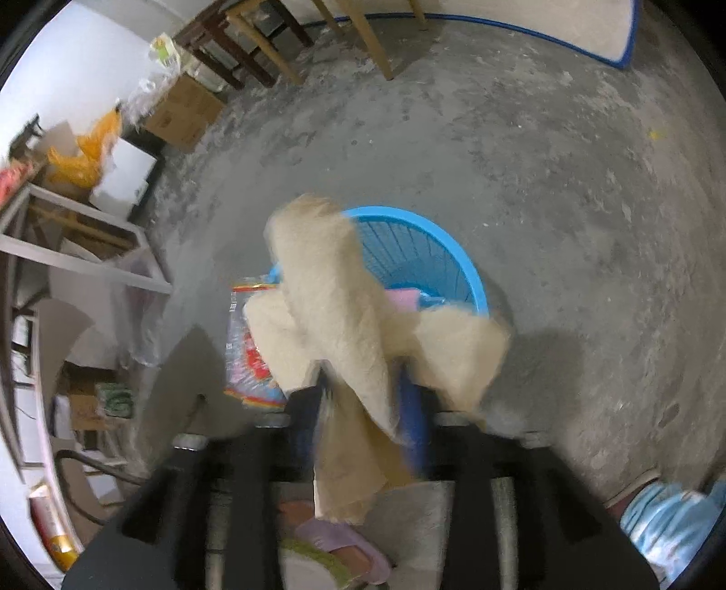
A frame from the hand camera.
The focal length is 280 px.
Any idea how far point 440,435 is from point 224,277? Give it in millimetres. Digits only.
716
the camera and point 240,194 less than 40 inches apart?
yes
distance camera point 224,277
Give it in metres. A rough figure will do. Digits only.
0.67
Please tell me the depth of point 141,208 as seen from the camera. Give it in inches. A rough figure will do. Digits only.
42
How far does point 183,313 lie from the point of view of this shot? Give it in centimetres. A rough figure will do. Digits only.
74
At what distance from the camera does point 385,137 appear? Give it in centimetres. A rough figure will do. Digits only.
54
